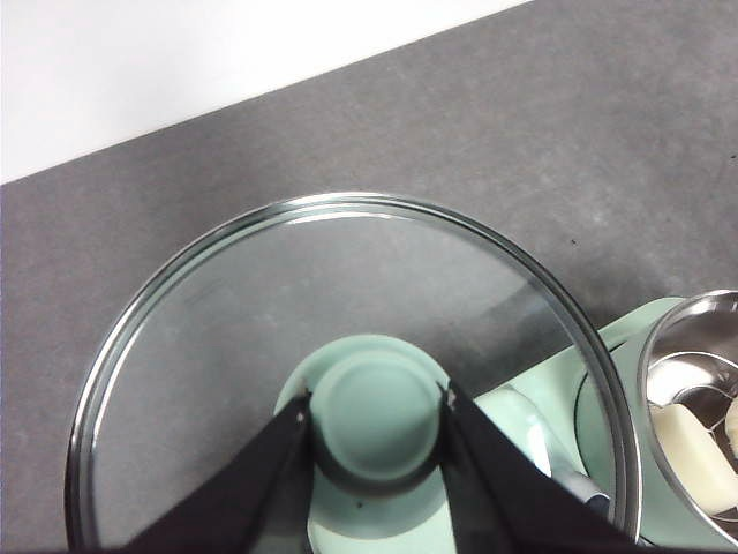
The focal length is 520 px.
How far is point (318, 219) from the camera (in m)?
0.179
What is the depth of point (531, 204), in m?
0.516
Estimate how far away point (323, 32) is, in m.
0.519
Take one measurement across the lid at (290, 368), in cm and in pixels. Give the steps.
Actual size ≈ 15.7 cm
Edge pixels: (90, 374), (609, 359)
Size in pixels = √((609 - 90)² + (374 - 359)²) = 519 px
